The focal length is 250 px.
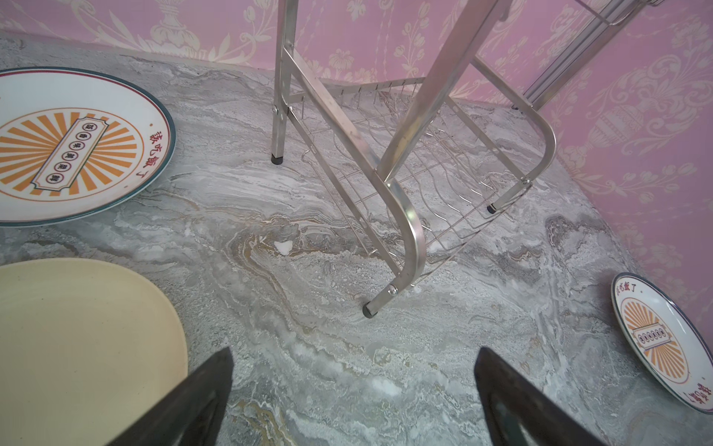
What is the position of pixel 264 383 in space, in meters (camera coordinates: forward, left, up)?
(0.227, 0.081, -0.140)

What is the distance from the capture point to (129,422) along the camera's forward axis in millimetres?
187

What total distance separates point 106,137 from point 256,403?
1.040 feet

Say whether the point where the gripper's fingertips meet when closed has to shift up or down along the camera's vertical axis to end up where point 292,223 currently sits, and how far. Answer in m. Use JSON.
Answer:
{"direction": "up", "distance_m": 0.045}

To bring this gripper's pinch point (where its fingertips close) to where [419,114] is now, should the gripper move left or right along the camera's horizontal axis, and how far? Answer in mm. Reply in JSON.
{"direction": "right", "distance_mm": 38}

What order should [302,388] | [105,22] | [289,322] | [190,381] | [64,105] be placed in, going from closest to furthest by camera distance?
[190,381], [302,388], [289,322], [64,105], [105,22]

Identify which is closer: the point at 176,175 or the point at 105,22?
the point at 176,175

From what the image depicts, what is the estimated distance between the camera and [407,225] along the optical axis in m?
0.181

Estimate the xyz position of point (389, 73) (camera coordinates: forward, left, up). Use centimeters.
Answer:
(55.7, -8.0, 30.4)

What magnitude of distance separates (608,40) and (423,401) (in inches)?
33.64

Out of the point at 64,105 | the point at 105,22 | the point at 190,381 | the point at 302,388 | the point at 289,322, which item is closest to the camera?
the point at 190,381

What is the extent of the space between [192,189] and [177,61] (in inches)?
9.34

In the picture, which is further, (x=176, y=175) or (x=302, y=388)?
(x=176, y=175)

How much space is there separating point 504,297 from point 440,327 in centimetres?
12.8

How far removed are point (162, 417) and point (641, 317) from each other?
2.239ft

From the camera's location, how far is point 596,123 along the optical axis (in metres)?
0.633

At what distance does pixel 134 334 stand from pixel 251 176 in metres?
0.194

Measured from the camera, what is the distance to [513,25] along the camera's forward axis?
0.551 meters

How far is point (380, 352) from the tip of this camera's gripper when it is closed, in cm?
20.0

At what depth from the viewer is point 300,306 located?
0.270m

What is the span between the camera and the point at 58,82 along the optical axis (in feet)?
0.943

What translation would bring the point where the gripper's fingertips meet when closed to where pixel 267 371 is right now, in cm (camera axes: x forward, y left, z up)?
(13.7, 8.1, -8.1)

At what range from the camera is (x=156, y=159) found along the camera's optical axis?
0.281m

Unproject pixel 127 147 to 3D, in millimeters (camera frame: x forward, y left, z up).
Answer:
(288, 261, 77)

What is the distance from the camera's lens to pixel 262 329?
9.72 inches

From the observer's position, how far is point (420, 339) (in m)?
0.295
